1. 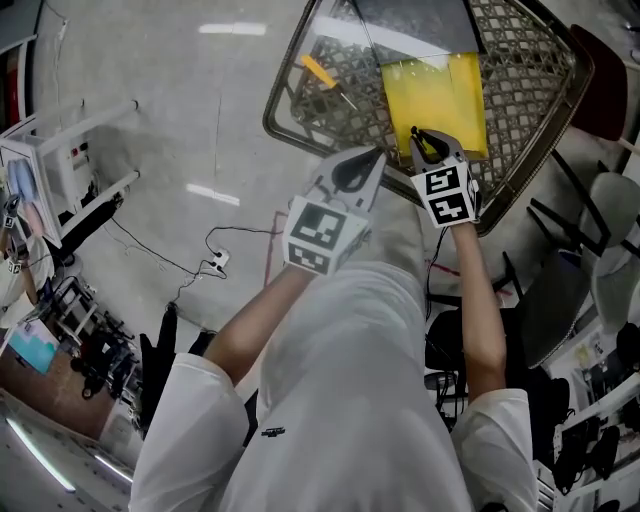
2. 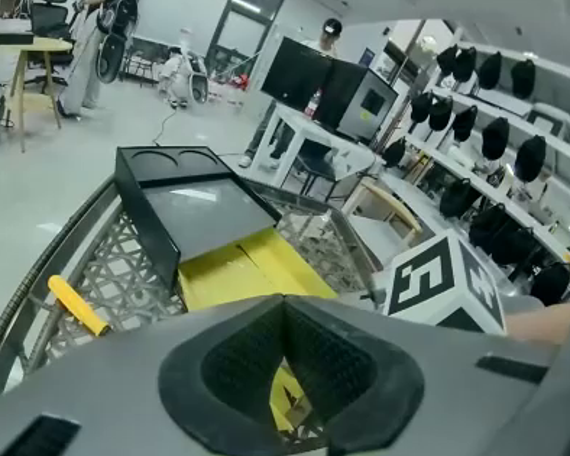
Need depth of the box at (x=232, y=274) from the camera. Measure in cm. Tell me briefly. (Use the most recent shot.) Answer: I'd estimate 33 centimeters.
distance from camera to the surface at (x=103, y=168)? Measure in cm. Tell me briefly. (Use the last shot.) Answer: Around 120 centimeters.
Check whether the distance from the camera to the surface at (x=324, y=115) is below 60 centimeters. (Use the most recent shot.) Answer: Nope
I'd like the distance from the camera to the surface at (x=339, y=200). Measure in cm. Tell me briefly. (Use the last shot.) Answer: About 246 centimeters.
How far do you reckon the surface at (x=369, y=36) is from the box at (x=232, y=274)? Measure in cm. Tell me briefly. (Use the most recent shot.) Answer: Roughly 543 centimeters.
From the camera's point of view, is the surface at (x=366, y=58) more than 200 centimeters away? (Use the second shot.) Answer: Yep
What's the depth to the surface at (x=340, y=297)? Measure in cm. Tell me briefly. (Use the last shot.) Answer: Close to 43 centimeters.
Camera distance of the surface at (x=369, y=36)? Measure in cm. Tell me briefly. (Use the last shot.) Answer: I'd say 339 centimeters.
